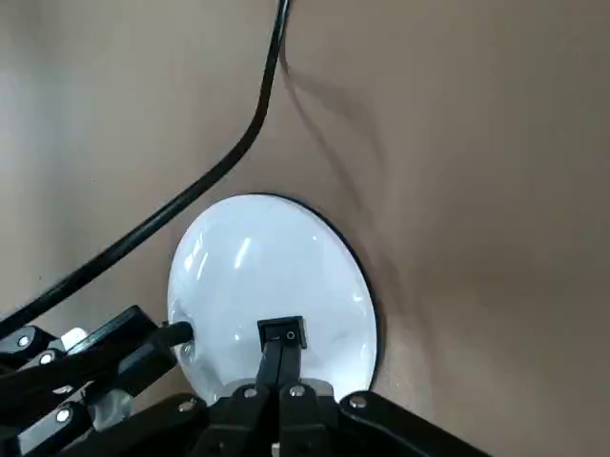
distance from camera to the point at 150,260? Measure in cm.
26.5 cm
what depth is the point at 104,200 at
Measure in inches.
11.5 in
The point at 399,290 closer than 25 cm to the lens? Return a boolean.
True
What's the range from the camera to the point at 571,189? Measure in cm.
13.2 cm
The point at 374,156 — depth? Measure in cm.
17.1 cm
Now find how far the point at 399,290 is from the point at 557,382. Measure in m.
0.067 m
